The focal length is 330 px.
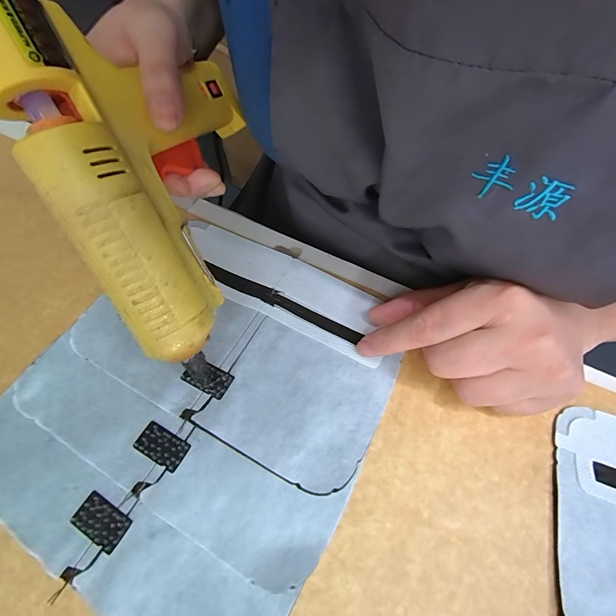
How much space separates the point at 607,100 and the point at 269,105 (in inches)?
6.49

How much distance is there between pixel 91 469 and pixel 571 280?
0.259 metres

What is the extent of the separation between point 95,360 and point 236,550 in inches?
5.39

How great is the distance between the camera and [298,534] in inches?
6.42

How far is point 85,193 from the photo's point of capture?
13.7 cm

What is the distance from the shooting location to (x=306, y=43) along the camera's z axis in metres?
0.169

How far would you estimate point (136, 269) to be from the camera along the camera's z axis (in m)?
0.149

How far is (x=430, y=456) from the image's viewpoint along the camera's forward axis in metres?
0.183

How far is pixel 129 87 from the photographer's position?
167mm

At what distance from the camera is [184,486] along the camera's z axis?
17.3cm

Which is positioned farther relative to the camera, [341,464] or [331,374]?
[331,374]

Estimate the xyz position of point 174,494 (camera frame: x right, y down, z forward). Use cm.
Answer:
(-6.9, 9.7, 17.2)

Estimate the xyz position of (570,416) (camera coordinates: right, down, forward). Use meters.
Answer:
(0.155, 0.064, 0.196)

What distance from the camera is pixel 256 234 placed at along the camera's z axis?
0.266m

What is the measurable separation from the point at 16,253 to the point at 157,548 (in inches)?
9.09

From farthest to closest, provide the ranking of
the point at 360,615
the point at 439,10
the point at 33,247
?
the point at 33,247 > the point at 360,615 > the point at 439,10

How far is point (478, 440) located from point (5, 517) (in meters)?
0.253

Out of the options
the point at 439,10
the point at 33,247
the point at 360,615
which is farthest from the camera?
the point at 33,247

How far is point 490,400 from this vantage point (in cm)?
17.5

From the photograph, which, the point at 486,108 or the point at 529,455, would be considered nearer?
the point at 486,108

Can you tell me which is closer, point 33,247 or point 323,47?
point 323,47

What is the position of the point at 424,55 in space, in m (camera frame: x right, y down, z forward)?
(0.040, -0.087, 0.115)

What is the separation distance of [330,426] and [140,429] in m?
0.107
